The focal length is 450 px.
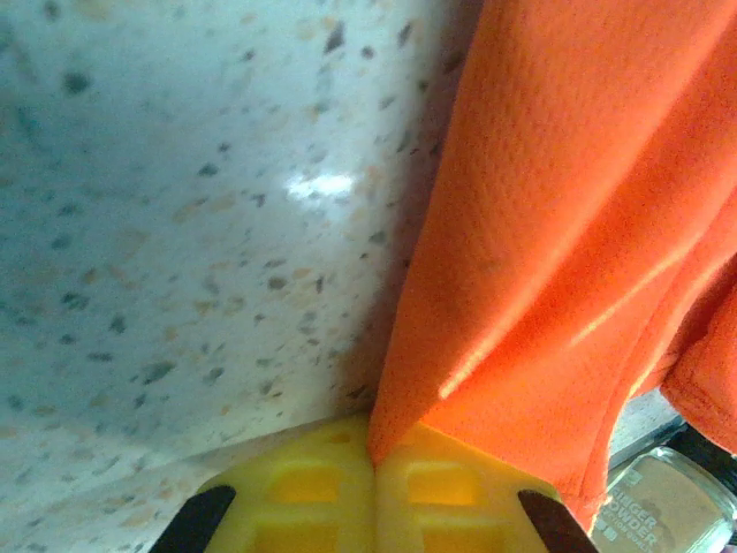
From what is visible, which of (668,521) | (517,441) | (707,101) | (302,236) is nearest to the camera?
(302,236)

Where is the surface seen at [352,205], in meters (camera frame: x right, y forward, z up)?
(-0.002, 0.063, 0.010)

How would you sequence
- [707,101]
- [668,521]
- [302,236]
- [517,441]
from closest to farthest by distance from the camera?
1. [302,236]
2. [707,101]
3. [517,441]
4. [668,521]

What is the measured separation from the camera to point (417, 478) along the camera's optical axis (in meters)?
0.071

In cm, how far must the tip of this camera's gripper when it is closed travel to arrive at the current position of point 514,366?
3.3

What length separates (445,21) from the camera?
0.179 feet

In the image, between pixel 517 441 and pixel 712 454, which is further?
pixel 712 454

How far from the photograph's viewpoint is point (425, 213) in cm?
7.0

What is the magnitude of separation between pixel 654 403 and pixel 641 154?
15.1 cm

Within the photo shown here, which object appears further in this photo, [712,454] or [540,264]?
[712,454]

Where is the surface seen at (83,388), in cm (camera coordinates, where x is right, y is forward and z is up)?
(-3.7, 5.8, -1.5)

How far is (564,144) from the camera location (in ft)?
0.204

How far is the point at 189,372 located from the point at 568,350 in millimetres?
82

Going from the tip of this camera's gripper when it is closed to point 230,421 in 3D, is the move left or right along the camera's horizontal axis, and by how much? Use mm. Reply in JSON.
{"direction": "left", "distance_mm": 24}

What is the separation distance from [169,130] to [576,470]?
13.7cm

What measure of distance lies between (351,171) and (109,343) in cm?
3.8

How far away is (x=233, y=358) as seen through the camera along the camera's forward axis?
6.7 cm

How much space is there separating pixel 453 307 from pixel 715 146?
0.213 ft

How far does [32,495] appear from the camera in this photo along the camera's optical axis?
0.209 ft

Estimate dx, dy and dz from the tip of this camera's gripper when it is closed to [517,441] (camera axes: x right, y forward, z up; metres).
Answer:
(0.036, 0.019, -0.007)

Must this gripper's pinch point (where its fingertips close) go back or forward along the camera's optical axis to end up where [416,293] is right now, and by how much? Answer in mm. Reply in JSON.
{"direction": "back", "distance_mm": 21}

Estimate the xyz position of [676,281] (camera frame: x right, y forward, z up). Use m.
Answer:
(0.082, 0.119, -0.002)

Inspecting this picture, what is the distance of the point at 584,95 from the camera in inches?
2.38

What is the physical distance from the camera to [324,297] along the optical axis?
6.9 cm

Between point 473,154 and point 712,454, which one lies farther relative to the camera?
point 712,454

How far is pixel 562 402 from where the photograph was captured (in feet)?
0.371

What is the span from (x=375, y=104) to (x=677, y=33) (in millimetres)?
46
